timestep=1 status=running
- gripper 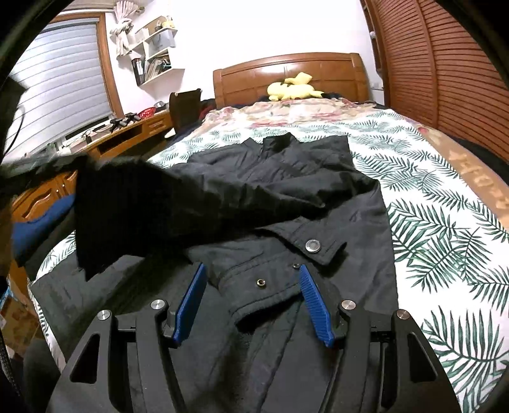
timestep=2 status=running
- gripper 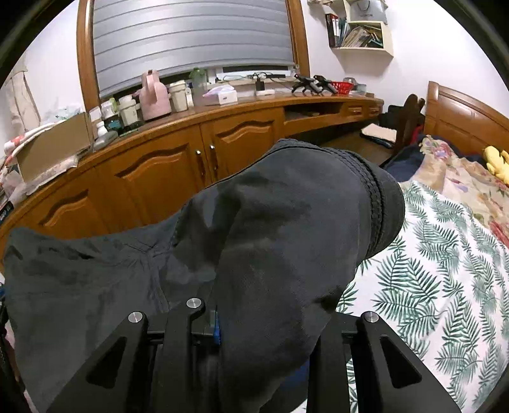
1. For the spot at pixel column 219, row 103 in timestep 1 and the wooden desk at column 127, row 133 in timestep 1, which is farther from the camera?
The spot at pixel column 219, row 103 in timestep 1 lies farther out.
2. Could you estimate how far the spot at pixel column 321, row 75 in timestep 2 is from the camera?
It's roughly 126.9cm from the lens.
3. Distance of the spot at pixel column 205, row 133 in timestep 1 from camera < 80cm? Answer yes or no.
No
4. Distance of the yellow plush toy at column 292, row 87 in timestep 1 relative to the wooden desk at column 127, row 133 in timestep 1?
Around 139.3cm.
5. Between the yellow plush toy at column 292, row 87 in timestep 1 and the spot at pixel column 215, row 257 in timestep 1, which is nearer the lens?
The spot at pixel column 215, row 257 in timestep 1 is nearer.
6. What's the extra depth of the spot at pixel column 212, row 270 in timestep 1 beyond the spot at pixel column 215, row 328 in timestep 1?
Looks like 3.9cm.
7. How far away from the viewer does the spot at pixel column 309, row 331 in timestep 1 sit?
I'd say 13.7cm.
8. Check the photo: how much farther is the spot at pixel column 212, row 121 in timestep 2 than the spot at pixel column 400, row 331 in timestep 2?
The spot at pixel column 212, row 121 in timestep 2 is 41.3cm farther back.
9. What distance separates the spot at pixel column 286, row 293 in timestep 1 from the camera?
I'd say 15.4cm.
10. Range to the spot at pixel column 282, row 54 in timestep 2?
Approximately 103.1cm.
